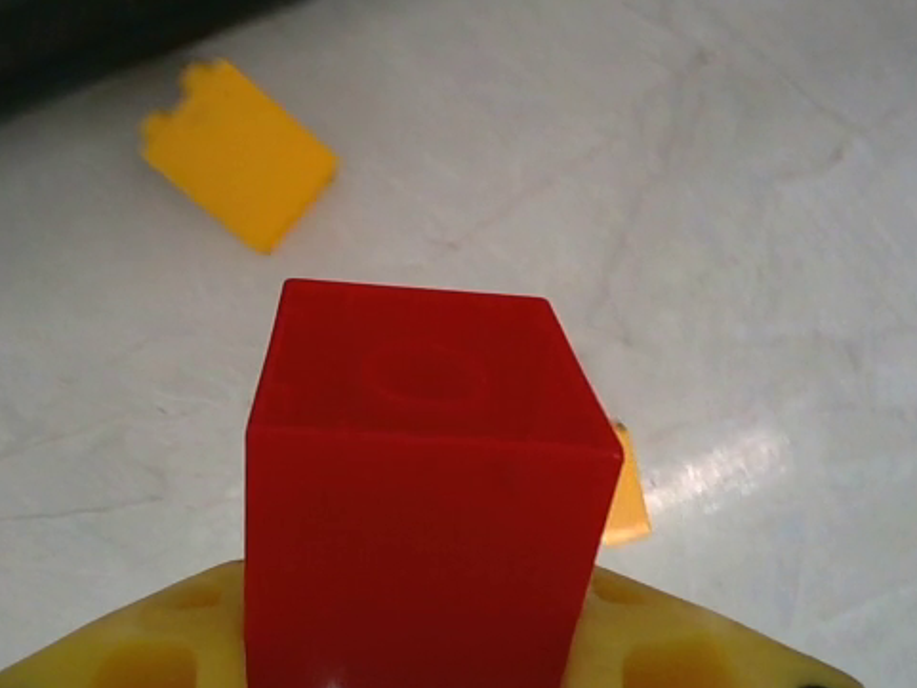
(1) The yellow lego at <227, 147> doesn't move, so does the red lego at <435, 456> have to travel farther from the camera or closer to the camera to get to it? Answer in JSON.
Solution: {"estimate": "farther"}
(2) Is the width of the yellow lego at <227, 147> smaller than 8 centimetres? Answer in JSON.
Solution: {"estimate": true}
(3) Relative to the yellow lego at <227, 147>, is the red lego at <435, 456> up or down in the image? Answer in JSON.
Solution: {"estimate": "down"}
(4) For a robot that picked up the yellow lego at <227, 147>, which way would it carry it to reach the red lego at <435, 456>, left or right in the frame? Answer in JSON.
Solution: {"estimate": "right"}
